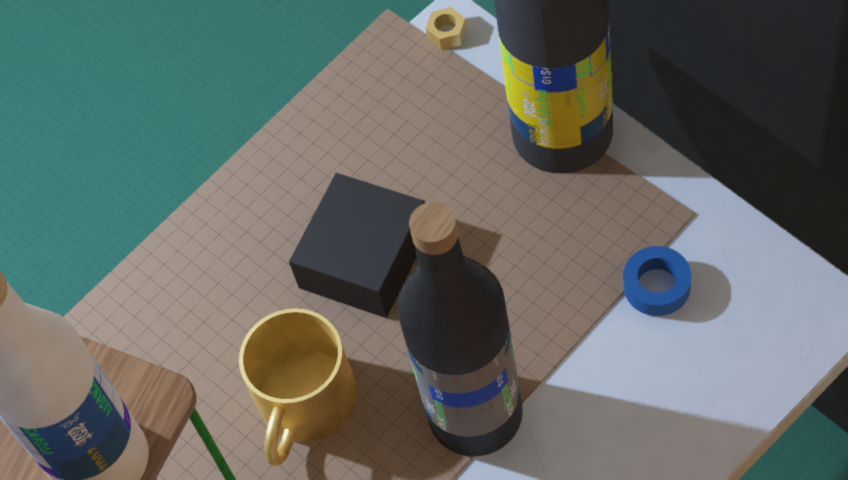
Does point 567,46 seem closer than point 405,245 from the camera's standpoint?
Yes

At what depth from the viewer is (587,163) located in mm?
1449

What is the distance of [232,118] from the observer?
2311mm

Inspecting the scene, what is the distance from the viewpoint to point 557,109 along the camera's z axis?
1.37 metres

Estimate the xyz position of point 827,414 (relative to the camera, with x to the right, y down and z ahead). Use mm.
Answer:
(473, 204, 1989)

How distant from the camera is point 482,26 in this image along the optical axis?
154.4 centimetres

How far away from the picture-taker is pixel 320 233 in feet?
4.58

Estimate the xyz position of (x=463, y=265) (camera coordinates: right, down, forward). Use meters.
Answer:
(0.026, 0.017, 1.135)

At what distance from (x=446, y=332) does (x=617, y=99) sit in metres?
0.73

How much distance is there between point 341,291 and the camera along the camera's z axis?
1394mm

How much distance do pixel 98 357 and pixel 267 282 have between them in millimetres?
382

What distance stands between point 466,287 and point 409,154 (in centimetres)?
35.3

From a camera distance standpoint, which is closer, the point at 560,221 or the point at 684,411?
the point at 684,411

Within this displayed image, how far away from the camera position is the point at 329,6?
7.831 ft

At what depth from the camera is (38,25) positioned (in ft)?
7.98

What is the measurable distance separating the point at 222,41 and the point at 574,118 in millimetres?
1089

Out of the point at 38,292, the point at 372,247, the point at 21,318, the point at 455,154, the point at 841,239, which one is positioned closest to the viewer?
the point at 21,318

